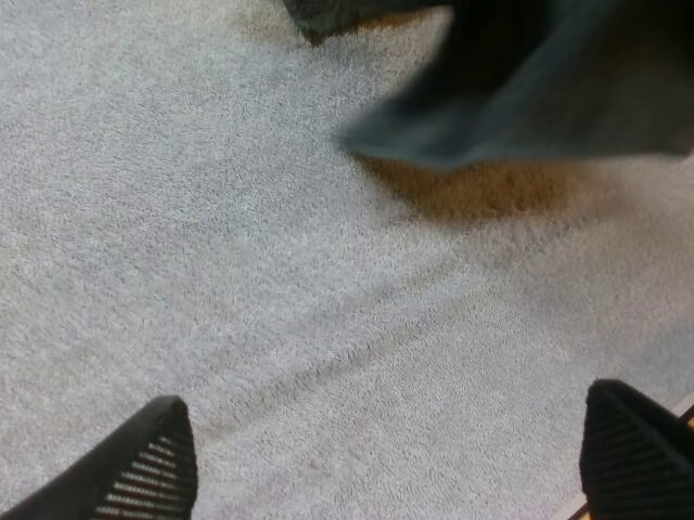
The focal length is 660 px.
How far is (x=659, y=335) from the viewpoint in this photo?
481 millimetres

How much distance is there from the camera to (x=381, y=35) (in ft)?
1.66

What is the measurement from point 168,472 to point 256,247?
0.31m

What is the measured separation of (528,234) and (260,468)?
0.25m

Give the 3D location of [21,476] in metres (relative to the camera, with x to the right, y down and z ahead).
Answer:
(-0.152, 0.091, 0.296)

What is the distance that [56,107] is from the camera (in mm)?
379

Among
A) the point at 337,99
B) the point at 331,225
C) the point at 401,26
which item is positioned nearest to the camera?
the point at 331,225

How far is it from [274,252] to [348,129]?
0.377 feet

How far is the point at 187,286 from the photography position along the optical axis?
0.36m

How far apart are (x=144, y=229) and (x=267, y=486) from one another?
155 mm

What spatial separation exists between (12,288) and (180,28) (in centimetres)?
20.6

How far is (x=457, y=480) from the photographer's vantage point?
0.37 meters

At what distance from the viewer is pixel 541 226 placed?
483 millimetres

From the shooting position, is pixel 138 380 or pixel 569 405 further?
pixel 569 405

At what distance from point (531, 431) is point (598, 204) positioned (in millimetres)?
203

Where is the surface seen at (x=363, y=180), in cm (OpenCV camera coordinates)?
(0.1, -6.2, 44.0)

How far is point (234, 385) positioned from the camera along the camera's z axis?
34.9cm

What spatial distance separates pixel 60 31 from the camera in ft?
1.31

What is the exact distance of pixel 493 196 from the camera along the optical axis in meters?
0.48

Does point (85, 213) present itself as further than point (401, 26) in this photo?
No

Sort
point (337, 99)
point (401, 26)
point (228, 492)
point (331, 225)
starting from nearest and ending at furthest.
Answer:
1. point (228, 492)
2. point (331, 225)
3. point (337, 99)
4. point (401, 26)

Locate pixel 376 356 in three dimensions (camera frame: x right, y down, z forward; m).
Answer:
(0.009, 0.050, 0.388)

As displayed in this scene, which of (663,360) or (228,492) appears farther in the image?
(663,360)
